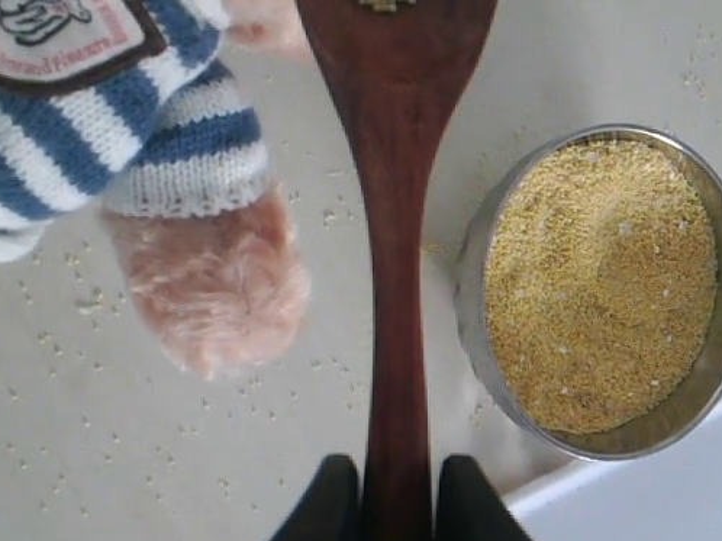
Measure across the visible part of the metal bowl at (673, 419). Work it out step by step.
True span ≈ 14.2 cm
Opposite edges: (522, 427), (693, 150)
Apparent span = √((693 − 522)² + (427 − 150)²) = 326 px
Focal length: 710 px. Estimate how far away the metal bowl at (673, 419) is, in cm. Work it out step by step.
Distance from the camera = focal length × true span / apparent span = 710 × 14.2 / 326 = 30.9 cm
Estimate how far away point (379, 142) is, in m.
0.118
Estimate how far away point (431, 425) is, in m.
0.342
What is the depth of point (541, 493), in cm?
35.9
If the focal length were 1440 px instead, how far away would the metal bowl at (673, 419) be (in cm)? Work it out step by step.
Distance from the camera = focal length × true span / apparent span = 1440 × 14.2 / 326 = 62.7 cm
